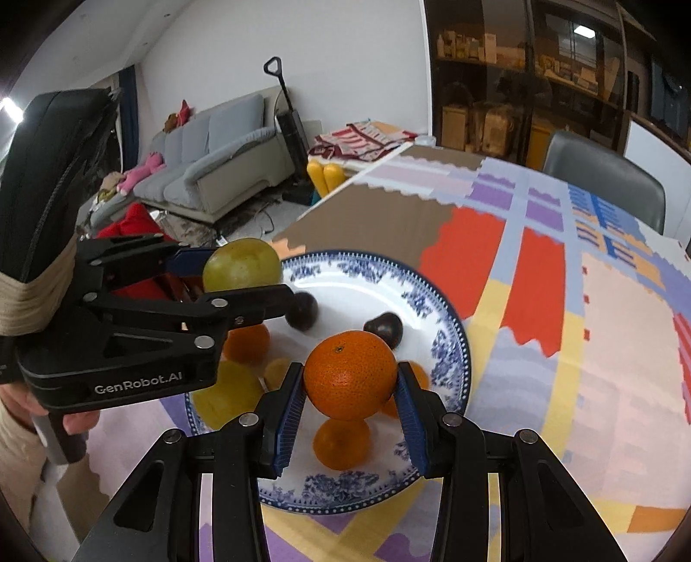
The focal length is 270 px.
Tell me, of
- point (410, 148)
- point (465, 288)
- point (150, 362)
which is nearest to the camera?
point (150, 362)

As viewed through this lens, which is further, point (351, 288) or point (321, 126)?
point (321, 126)

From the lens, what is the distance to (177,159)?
7.562ft

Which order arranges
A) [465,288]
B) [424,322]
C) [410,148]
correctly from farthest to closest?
[410,148]
[465,288]
[424,322]

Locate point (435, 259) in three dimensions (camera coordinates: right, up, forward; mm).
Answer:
(86, 39, 257)

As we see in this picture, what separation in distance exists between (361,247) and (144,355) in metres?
0.240

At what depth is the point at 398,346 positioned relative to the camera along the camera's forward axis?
192mm

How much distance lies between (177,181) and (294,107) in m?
1.070

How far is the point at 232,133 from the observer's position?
1.733m

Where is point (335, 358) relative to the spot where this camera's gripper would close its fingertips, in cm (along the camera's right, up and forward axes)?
(-0.7, 1.3, -2.8)

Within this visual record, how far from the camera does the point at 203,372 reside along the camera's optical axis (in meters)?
0.083

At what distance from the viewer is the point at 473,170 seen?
40.2 centimetres

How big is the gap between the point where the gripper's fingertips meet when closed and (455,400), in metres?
0.075

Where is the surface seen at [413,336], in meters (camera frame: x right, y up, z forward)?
(0.048, -0.029, 0.194)

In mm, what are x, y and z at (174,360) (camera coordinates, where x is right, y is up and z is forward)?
(-58, -21, 73)

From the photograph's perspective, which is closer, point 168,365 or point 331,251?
point 168,365

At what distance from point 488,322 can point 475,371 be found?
0.048 meters

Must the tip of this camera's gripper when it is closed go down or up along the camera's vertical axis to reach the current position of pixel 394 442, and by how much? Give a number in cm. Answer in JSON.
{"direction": "down", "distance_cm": 5.1}

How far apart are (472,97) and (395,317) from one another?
4.201ft

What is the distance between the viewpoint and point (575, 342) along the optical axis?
6.69 inches

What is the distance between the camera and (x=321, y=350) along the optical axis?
109 mm

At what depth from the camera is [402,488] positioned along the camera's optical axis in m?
0.119

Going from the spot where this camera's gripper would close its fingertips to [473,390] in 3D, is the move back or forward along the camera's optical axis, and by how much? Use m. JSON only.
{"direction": "forward", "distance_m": 0.037}

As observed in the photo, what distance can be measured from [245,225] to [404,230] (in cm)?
177.3

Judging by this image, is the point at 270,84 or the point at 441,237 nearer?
the point at 441,237

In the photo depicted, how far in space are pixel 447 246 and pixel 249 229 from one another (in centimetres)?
173.7

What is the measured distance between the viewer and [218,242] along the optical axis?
1.666 meters
